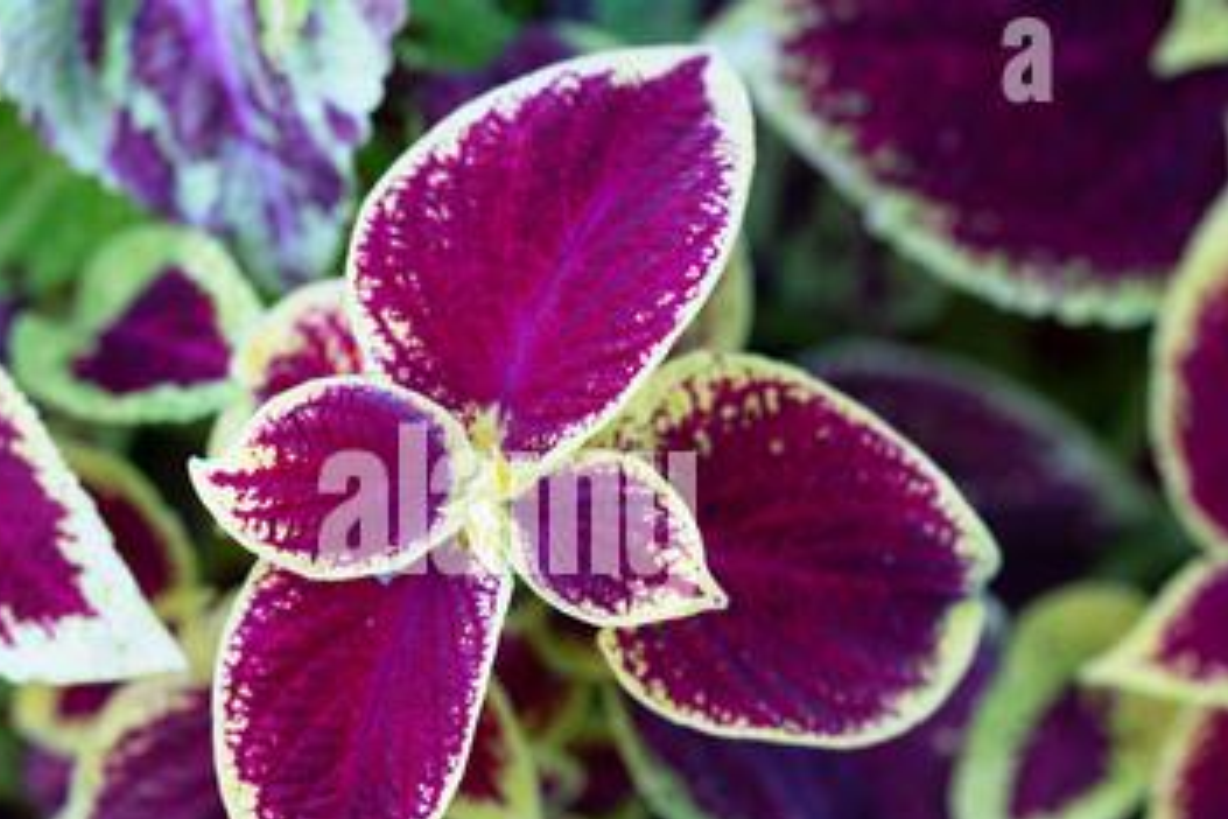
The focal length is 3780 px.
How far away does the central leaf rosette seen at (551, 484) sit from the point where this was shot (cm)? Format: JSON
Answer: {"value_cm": 50.5}
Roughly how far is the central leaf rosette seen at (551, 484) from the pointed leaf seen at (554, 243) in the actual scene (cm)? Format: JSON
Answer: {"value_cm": 3.2}
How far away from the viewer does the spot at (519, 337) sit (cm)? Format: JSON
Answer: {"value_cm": 50.7}
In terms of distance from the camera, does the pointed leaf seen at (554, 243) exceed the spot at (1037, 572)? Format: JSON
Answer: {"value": false}
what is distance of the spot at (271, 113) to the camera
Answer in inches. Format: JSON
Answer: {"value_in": 21.2}
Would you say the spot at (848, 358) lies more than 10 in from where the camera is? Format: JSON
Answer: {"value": true}
